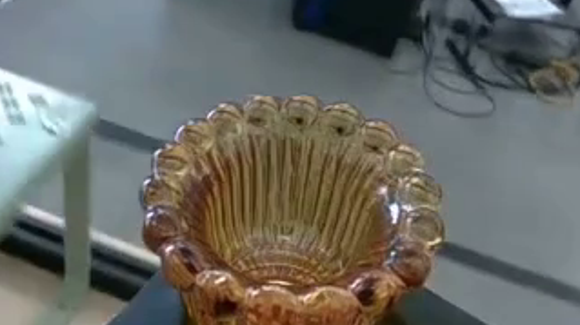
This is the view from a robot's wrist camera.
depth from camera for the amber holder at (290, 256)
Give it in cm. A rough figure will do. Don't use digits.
Nine centimetres.
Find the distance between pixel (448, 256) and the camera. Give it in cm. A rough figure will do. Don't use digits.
One hundred seventy-five centimetres.
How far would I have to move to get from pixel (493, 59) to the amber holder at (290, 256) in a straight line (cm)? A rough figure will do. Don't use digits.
Two hundred eighty-nine centimetres.
